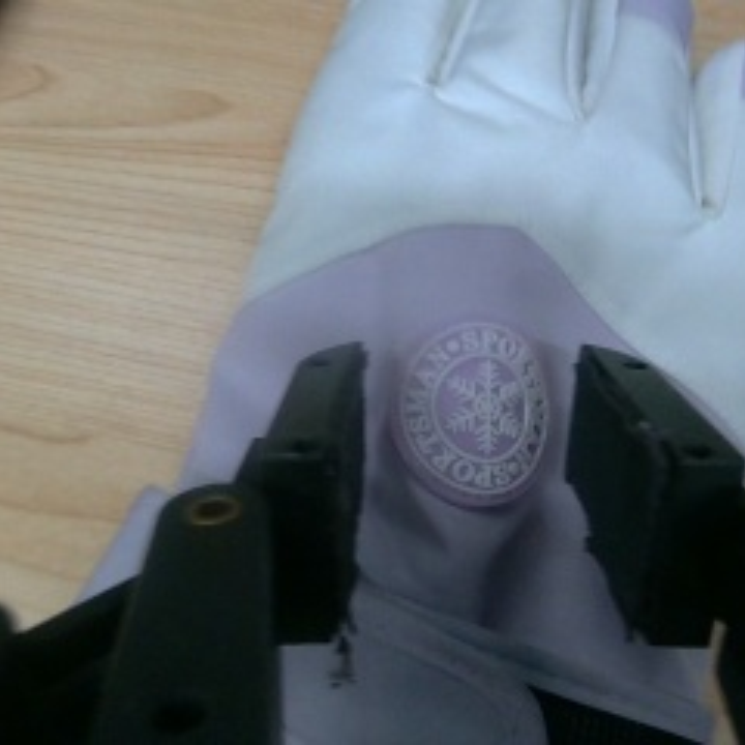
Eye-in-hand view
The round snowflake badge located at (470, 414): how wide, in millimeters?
It's about 22 millimeters across.
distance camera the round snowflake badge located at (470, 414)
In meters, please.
About 0.10 meters from the camera.
